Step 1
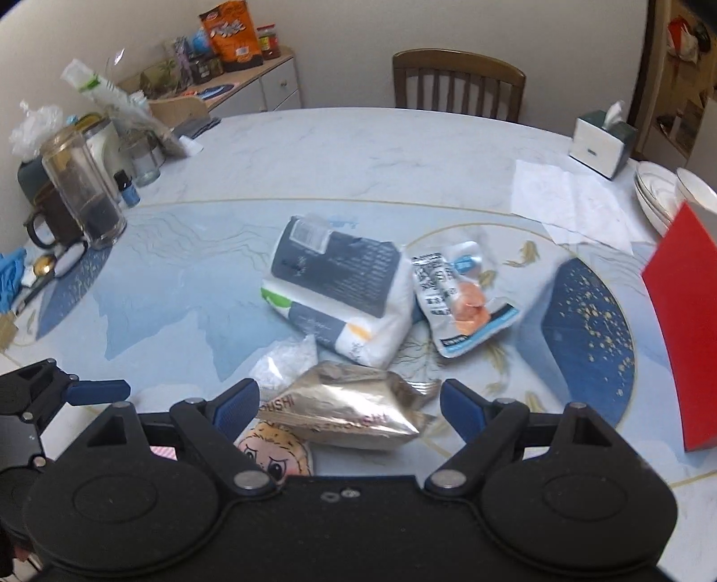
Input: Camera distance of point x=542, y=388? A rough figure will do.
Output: About 9 inches from the camera.
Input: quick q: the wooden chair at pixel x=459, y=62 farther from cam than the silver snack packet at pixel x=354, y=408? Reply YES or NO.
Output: YES
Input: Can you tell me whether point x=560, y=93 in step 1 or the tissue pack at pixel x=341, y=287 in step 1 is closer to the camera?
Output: The tissue pack at pixel x=341, y=287 in step 1 sits closer.
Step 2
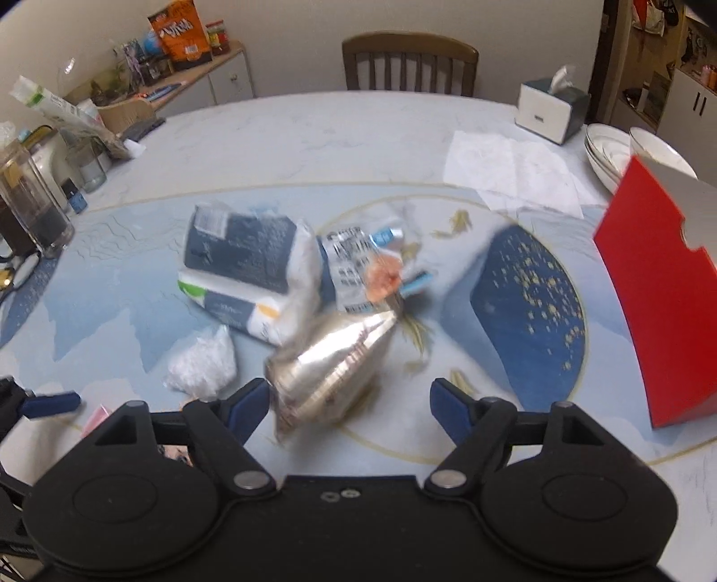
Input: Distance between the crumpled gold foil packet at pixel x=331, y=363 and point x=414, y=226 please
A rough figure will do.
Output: My estimate is 8 inches.
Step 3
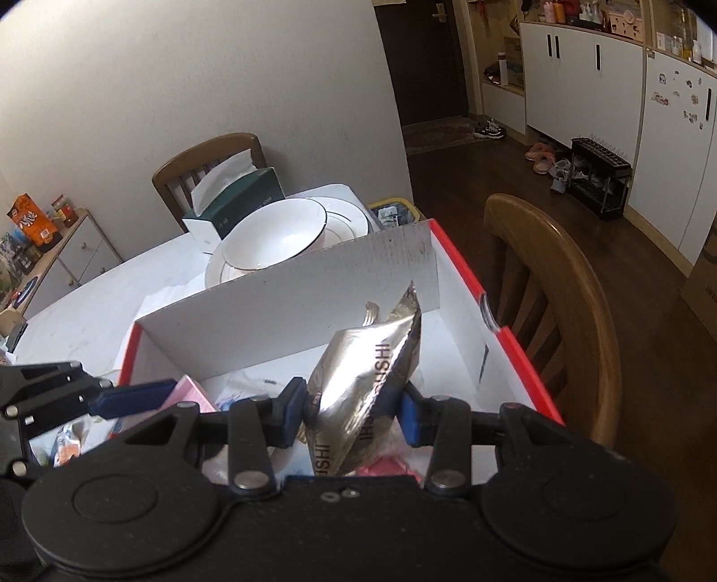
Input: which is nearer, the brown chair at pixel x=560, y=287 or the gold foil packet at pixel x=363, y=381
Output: It looks like the gold foil packet is nearer.
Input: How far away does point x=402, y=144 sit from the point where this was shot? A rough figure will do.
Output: It's roughly 47 inches from the lens.
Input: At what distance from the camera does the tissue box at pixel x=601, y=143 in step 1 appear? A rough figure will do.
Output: Somewhere near 14 inches.
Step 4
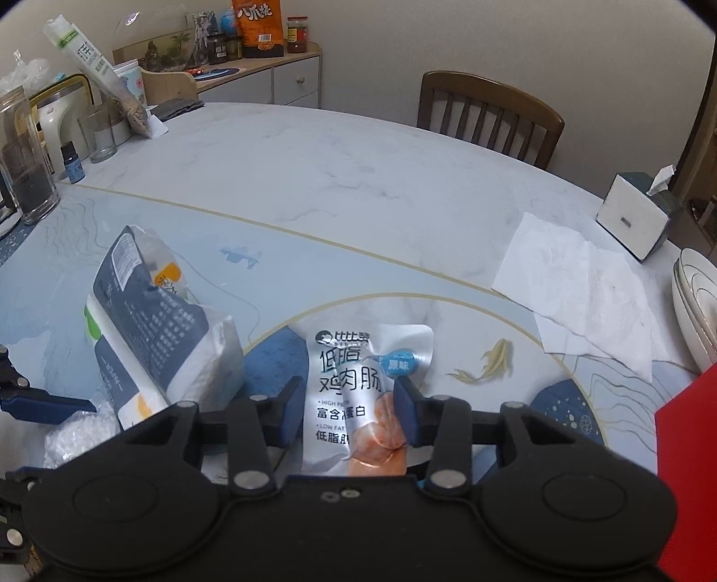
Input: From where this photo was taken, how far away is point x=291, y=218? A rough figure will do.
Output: Maybe 11 inches.
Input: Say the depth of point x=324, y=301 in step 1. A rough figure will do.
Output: 10 inches from the camera.
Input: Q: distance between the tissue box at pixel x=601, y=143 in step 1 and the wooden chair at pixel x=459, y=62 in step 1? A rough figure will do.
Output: Close to 29 inches.
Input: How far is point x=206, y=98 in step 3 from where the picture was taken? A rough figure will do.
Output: 35 inches.
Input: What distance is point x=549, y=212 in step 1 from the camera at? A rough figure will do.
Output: The camera is 13 inches from point x=549, y=212 in step 1.
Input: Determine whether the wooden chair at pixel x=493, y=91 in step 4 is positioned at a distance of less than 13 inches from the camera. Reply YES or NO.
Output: NO
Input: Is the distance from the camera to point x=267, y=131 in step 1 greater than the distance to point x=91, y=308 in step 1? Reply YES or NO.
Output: YES
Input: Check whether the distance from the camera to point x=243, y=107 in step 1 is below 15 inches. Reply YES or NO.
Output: NO
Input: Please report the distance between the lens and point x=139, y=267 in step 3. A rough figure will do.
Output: About 22 inches.
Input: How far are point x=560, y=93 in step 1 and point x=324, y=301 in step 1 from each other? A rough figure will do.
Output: It comes to 49 inches.
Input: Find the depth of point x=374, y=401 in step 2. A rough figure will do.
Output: Estimated at 8 inches.
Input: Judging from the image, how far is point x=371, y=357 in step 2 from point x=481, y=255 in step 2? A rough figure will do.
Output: Around 7 inches.
